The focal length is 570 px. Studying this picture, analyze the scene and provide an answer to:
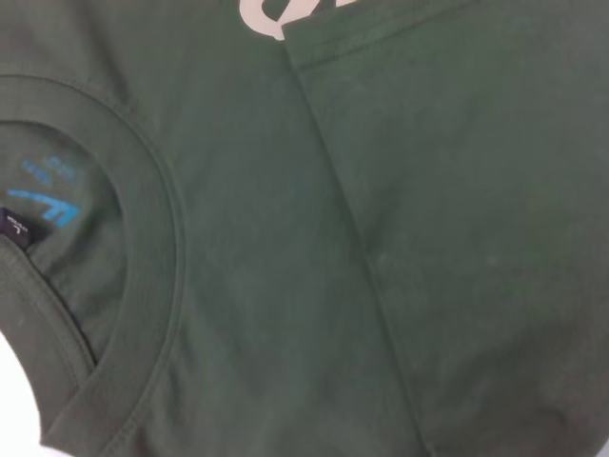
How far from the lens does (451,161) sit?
234mm

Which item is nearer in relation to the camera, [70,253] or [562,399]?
[562,399]

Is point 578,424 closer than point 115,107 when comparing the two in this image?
Yes

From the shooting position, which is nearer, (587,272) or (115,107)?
(587,272)

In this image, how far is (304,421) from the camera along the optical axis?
221mm

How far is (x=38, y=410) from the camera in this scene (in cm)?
24.1

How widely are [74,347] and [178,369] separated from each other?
4.7 centimetres

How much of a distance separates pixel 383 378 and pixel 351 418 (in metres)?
0.02

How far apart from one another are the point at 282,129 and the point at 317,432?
0.405 ft

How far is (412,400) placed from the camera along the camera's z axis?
216 mm

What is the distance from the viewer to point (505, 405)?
21.0 centimetres

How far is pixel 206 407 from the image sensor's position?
9.06 inches

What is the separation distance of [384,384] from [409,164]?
8.8 centimetres

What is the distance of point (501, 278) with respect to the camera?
220mm

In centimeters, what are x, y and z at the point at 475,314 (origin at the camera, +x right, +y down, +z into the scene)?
(6.2, 3.2, 21.9)

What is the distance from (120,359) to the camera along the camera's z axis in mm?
237

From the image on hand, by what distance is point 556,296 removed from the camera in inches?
8.46

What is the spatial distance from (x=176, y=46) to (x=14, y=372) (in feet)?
0.51

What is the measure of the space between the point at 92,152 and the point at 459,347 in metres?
0.17

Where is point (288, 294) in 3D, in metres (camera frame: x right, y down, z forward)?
(-0.009, 0.026, 0.232)

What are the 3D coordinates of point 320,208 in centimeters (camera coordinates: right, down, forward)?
(0.4, -0.9, 23.6)
